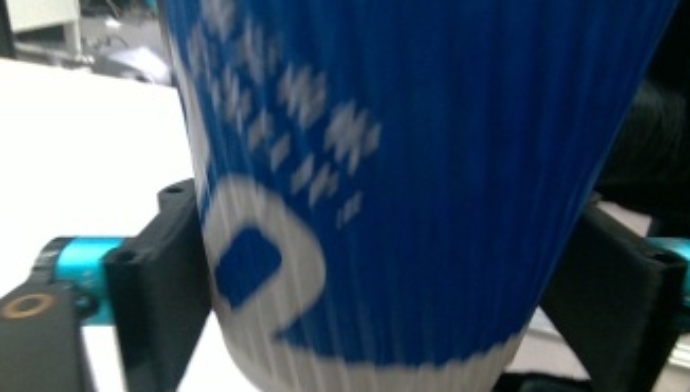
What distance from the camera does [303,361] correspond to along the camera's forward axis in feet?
0.226

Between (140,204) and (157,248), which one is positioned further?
(140,204)

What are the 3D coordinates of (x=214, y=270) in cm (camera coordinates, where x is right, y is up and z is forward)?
(-2.1, -1.2, 7.5)

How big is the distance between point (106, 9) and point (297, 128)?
11.690 feet

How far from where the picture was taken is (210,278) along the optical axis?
0.082 m

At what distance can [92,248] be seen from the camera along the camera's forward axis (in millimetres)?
78

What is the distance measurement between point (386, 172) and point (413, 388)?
0.122 feet

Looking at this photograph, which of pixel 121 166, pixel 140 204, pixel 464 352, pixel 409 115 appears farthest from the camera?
pixel 121 166

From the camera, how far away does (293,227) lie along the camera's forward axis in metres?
0.058

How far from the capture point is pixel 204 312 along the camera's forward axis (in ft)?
0.285

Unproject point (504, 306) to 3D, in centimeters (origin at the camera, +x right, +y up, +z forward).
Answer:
(2.3, -1.6, 6.6)

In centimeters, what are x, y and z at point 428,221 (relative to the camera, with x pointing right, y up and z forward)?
(1.0, -0.3, 5.4)

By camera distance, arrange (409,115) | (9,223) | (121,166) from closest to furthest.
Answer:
1. (409,115)
2. (9,223)
3. (121,166)

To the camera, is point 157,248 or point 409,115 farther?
point 157,248

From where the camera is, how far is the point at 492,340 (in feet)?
0.227

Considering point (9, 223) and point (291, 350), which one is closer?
point (291, 350)

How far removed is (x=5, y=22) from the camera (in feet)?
3.575

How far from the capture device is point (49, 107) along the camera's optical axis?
0.402 m

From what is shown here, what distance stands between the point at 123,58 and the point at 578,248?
1961 millimetres

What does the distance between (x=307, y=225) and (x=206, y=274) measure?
3.9 cm

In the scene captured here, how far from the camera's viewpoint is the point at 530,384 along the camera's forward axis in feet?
1.125

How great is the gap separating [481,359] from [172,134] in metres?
0.375

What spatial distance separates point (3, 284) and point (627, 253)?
258 mm
